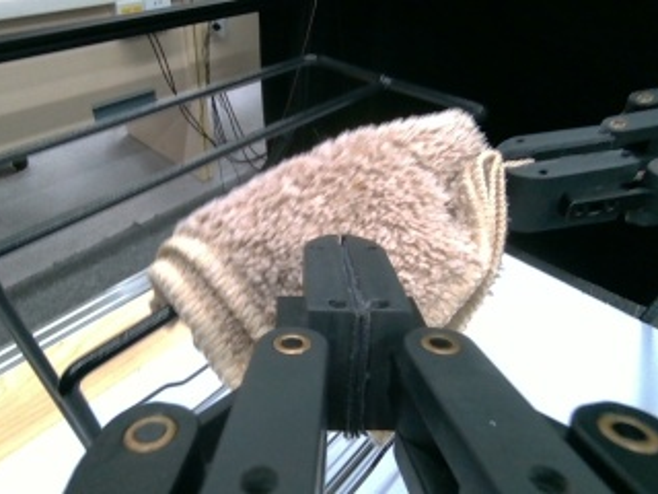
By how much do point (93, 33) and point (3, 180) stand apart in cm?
108.8

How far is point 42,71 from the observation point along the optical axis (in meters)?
1.093

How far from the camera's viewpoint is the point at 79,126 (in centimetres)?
123.2

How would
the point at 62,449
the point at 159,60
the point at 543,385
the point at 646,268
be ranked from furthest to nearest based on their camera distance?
the point at 159,60 > the point at 646,268 > the point at 543,385 > the point at 62,449

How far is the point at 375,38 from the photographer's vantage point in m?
1.335

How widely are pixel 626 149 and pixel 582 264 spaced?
3.795ft

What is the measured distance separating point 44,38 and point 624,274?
53.41 inches

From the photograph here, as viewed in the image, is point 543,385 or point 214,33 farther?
point 214,33

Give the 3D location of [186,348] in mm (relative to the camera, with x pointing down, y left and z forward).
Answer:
(95, 134, 409)

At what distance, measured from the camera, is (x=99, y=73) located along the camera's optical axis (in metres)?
1.205

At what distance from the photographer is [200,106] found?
4.925 feet

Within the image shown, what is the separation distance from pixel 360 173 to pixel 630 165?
3.46 inches

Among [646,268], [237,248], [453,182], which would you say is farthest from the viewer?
[646,268]

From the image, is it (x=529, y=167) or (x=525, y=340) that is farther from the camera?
(x=525, y=340)

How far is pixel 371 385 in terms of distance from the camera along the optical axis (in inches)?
3.15

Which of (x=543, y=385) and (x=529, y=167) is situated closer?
(x=529, y=167)

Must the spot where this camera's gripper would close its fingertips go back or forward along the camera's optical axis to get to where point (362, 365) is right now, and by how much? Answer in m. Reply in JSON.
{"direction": "back", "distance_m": 0.035}

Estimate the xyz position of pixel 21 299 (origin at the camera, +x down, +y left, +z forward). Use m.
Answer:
(0.148, 0.866, 1.184)

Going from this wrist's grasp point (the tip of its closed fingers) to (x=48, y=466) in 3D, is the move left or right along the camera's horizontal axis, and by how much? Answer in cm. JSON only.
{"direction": "left", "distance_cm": 20.9}

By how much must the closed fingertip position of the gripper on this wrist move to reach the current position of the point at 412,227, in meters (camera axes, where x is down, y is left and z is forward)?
(-0.013, -0.021, 0.002)

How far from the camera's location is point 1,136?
1.091 m

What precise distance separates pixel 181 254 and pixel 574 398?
418mm

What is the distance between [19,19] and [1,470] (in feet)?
3.491

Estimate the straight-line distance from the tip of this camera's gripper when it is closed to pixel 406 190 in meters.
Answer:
0.031

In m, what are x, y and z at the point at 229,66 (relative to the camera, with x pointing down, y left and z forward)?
(-0.616, 0.343, 1.501)

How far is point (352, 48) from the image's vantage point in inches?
53.18

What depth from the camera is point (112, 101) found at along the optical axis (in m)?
1.274
